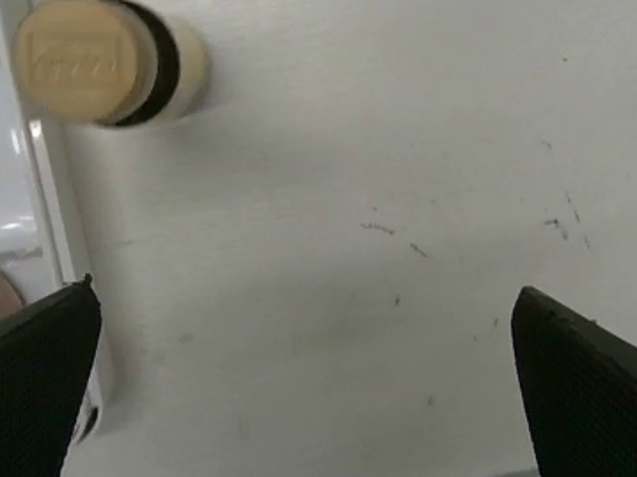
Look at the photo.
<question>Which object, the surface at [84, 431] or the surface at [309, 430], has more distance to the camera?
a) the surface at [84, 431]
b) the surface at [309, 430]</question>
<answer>b</answer>
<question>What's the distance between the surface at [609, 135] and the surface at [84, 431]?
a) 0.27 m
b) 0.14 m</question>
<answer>a</answer>
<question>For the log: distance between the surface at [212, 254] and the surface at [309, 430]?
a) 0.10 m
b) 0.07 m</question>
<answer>a</answer>
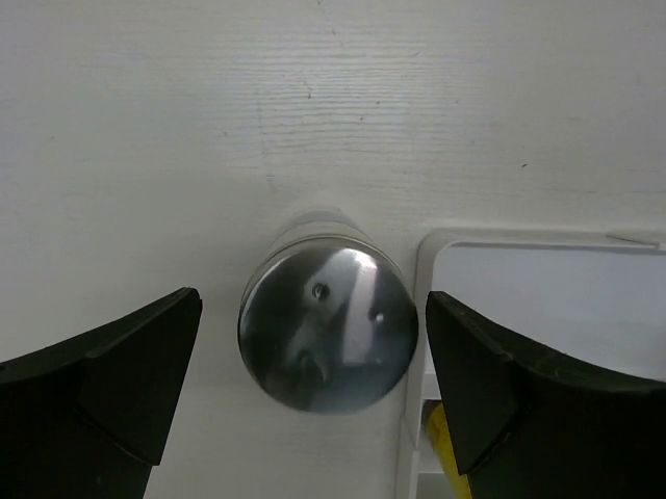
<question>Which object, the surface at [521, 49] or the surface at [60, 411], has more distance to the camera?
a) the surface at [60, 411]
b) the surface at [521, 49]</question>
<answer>b</answer>
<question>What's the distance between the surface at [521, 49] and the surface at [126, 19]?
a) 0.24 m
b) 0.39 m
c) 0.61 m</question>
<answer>a</answer>
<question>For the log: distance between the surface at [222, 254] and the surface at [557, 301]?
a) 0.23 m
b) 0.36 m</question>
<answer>a</answer>
